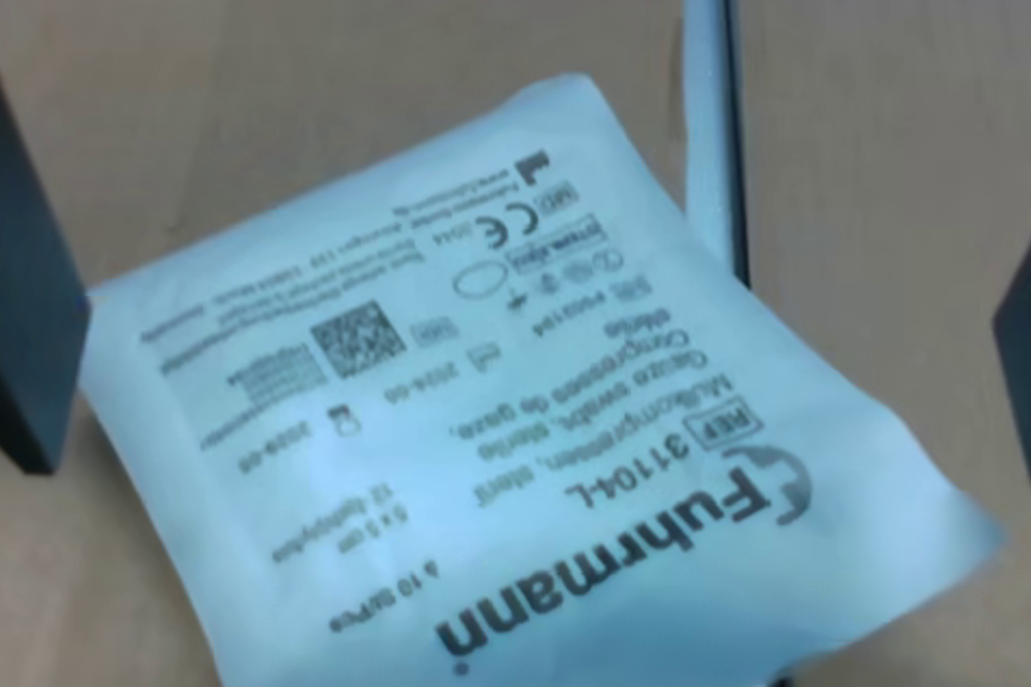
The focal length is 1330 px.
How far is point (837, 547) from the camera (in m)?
0.13
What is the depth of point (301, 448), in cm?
14.0
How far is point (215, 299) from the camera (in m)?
0.15
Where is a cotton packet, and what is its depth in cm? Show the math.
Pixel: (511, 502)
Endpoints: (203, 626), (757, 298)
Apparent size = √((757 − 203)² + (626 − 298)²) = 644 px
Physical size ≈ 7.1 cm
Depth = focal length × physical size / apparent size = 1330 × 7.1 / 644 = 14.7 cm
